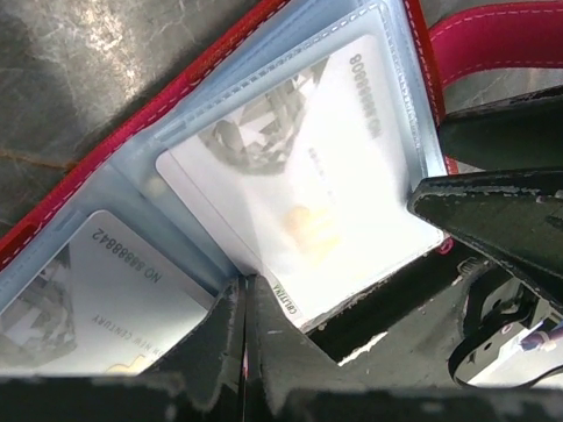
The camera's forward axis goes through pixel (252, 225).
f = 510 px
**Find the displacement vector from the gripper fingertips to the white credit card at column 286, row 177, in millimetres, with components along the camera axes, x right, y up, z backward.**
(11, 30, 23)

